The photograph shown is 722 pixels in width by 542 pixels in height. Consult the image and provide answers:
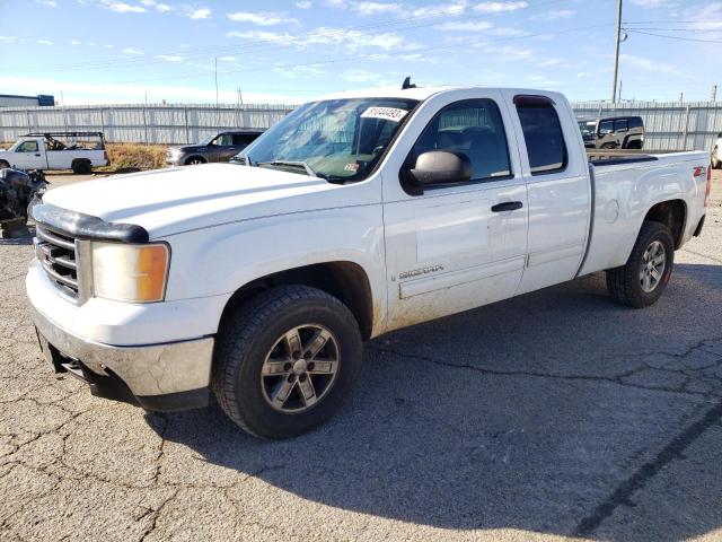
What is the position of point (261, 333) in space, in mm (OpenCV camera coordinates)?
(-489, 307, 2934)

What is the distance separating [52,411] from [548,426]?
290 cm

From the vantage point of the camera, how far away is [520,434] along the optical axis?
130 inches

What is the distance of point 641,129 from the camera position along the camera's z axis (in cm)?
2400

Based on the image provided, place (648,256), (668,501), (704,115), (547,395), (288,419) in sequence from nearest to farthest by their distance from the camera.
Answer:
(668,501) → (288,419) → (547,395) → (648,256) → (704,115)

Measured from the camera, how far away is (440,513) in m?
2.64

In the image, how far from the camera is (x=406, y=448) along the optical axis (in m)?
3.15

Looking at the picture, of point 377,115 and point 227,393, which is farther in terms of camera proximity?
point 377,115

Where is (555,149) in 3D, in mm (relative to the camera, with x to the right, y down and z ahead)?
(1453, -906, 4469)

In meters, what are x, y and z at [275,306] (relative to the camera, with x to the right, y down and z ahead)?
(-0.42, 0.18, 2.98)

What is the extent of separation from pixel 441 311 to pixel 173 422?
5.83 feet

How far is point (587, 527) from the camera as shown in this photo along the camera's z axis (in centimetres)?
253

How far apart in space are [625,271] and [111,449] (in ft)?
14.3

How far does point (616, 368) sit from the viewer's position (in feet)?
13.7

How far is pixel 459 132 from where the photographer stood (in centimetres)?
396

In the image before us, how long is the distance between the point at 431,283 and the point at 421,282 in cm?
9

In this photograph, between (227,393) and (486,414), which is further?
(486,414)

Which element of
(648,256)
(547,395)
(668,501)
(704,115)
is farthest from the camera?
(704,115)

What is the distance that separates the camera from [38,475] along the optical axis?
2.91 m

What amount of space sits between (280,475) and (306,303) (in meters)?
0.86

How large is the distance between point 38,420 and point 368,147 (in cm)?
250

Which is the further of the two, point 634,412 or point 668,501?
point 634,412

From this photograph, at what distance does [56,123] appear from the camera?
1447 inches
